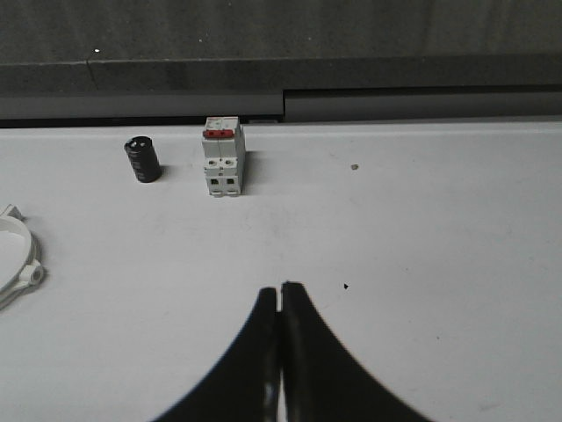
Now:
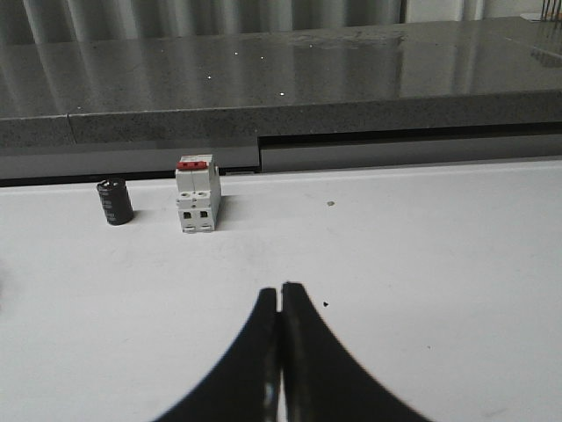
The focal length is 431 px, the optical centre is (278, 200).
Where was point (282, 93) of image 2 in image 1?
[309, 38]
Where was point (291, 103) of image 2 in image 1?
[320, 54]
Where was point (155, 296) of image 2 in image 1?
[189, 268]
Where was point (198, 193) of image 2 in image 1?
[224, 162]
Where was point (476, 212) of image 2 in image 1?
[500, 184]
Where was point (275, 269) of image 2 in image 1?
[298, 244]
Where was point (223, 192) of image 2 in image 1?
[247, 148]
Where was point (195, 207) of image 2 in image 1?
[222, 175]
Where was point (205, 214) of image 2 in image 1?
[232, 181]
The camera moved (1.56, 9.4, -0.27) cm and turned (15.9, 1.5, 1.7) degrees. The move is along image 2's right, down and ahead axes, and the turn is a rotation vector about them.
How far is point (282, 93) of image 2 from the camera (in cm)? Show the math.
Match in image 1: (309, 38)
Lens distortion: small
Without the rotation = (309, 38) rotated by (-15.9, -1.5, -1.7) degrees = (293, 164)
Shift in y = 164 − 93 = 71 px
Pixels from centre = 164 − 200 = -36 px
Depth = (focal length × move down − pixels from centre × move ahead) / shift = (431 × 9.4 − (-36) × (-0.27)) / 71 = (4051.4 − 9.72) / 71 = 4041.68 / 71 = 56.9 cm
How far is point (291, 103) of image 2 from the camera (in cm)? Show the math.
Match in image 1: (320, 54)
Lens distortion: small
Without the rotation = (320, 54) rotated by (-15.9, -1.5, -1.7) degrees = (304, 178)
Shift in y = 178 − 103 = 75 px
Pixels from centre = 178 − 200 = -22 px
Depth = (focal length × move down − pixels from centre × move ahead) / shift = (431 × 9.4 − (-22) × (-0.27)) / 75 = (4051.4 − 5.94) / 75 = 4045.46 / 75 = 53.9 cm
